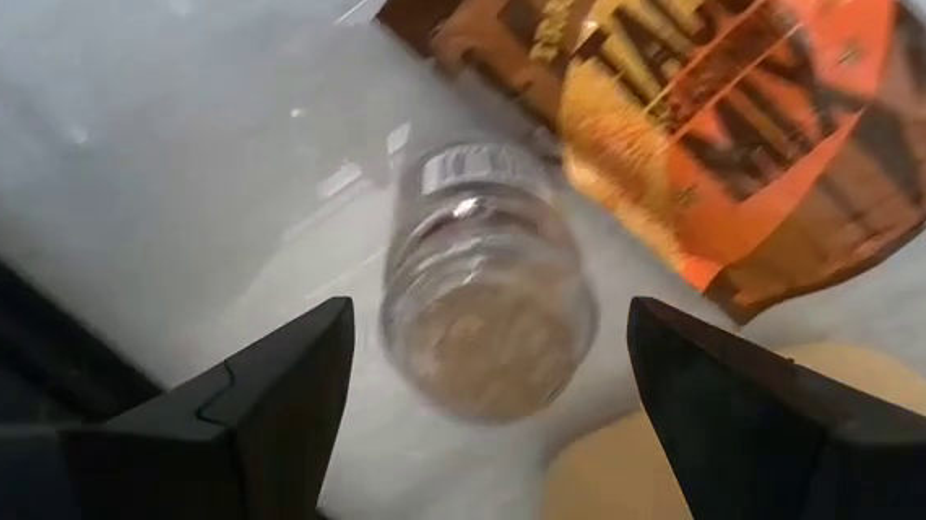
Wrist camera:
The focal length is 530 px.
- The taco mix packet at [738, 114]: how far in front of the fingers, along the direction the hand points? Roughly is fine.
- 2 centimeters
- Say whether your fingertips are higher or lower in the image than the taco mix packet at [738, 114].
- lower
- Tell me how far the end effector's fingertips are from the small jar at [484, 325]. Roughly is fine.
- 2 centimeters
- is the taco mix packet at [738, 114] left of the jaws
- no
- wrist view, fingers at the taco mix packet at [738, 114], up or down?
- up
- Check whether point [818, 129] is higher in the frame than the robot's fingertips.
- yes
